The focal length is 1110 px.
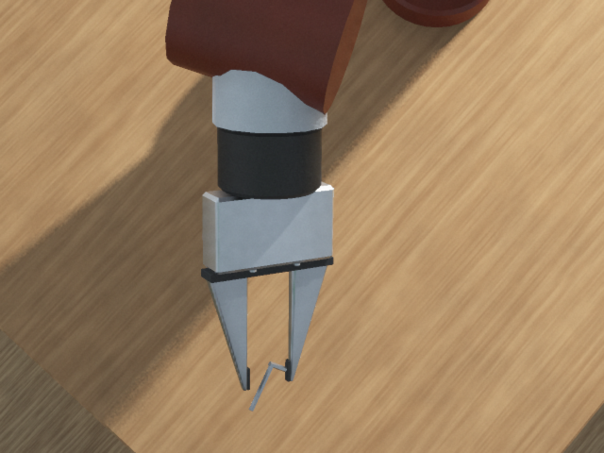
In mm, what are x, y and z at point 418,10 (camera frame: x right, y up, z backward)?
(115, 213, -1100)

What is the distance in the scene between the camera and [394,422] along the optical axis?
1035mm

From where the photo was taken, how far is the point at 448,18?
1.107m

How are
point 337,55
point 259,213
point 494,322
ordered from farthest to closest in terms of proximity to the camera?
1. point 494,322
2. point 259,213
3. point 337,55

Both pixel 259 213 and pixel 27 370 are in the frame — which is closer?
pixel 259 213

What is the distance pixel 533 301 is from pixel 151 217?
0.377 m

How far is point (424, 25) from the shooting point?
3.687 ft

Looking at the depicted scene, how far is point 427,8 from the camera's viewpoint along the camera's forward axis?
1098 millimetres

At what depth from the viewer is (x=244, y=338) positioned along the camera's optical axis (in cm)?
76.9

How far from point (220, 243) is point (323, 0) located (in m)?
0.172

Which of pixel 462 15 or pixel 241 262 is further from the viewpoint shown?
pixel 462 15

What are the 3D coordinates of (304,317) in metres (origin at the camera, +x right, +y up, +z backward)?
(0.002, -0.065, -0.790)

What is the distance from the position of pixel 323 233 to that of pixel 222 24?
16.9 centimetres

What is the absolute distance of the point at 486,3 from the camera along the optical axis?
1.126 m

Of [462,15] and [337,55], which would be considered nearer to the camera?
[337,55]

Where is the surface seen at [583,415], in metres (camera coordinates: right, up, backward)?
(0.262, -0.176, -1.035)

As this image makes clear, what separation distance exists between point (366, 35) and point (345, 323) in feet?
0.969

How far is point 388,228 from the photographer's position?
1080mm

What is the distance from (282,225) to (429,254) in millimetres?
350

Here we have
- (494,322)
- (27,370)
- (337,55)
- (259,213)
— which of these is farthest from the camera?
(27,370)

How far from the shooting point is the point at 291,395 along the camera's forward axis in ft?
3.419

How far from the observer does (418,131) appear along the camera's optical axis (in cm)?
110.4

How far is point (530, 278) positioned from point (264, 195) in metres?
0.430
